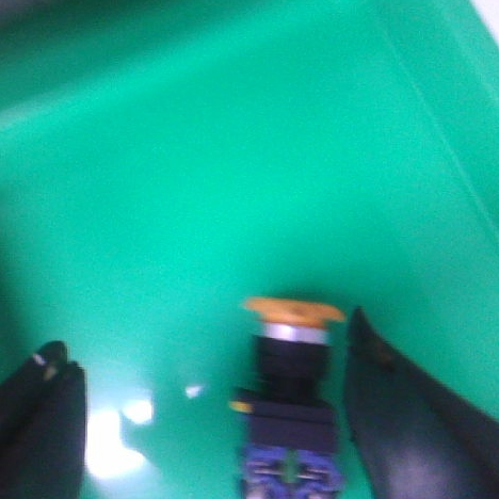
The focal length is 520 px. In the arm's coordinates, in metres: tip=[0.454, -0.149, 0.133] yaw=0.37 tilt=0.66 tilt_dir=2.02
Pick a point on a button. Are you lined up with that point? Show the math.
Button: pixel (290, 388)
Spot straight below the gripper: (231, 385)
Error right in the picture: about 0.023 m
Error up in the picture: about -0.002 m
Picture right, in the arm's axes = (cos(yaw), sin(yaw)) = (cos(0.37), sin(0.37)) = (0.932, 0.362)
Picture up, in the arm's axes = (-sin(yaw), cos(yaw)) = (-0.362, 0.932)
Move = error right * picture right + error up * picture up = 0.023 * (0.932, 0.362) + (-0.002) * (-0.362, 0.932) = (0.022, 0.006) m
Goal = tip + move = (0.454, -0.149) + (0.022, 0.006) = (0.476, -0.143) m
Distance to move = sqrt(0.022^2 + 0.006^2) = 0.023 m
Lined up (within 0.02 m)? 0.023 >= 0.02, so no
